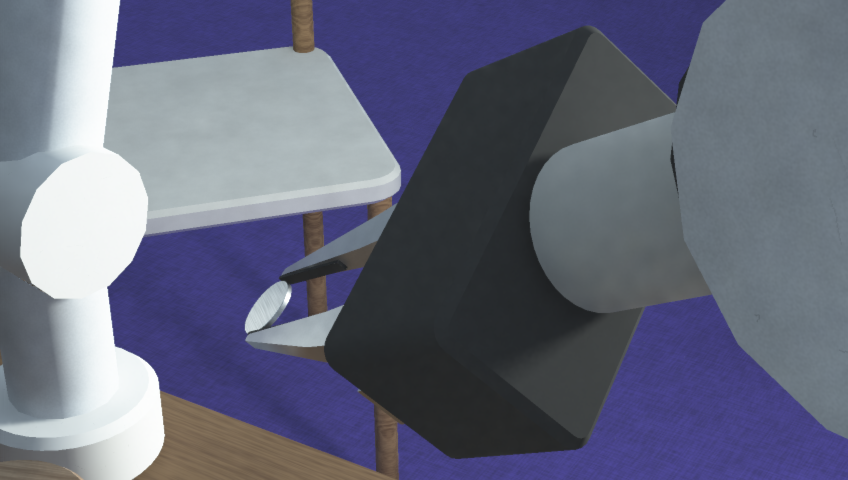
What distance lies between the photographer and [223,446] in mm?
732

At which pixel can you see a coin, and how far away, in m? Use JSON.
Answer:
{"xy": [268, 306], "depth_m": 0.582}

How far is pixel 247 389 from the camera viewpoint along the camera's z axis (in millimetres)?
2194

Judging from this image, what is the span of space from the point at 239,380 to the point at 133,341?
19.6 centimetres

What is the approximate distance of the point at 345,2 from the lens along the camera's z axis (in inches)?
138.67

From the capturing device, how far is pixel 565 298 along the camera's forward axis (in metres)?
0.431

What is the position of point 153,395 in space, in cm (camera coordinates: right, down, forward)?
(-12.2, 7.0, 71.2)

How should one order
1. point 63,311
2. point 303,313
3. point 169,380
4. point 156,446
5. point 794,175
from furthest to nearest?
point 303,313 → point 169,380 → point 156,446 → point 63,311 → point 794,175

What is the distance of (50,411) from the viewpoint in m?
0.691

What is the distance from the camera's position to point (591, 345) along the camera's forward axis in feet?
1.423

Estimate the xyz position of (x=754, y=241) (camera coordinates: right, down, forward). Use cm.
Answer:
(6.6, 0.0, 31.4)

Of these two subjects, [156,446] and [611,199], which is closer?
[611,199]

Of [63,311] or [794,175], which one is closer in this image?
[794,175]

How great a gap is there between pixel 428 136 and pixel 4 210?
2290 mm

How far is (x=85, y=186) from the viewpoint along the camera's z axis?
25.18 inches

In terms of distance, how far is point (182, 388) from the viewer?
86.52 inches

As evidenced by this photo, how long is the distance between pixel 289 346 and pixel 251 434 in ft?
0.695

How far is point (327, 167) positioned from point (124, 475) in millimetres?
1078
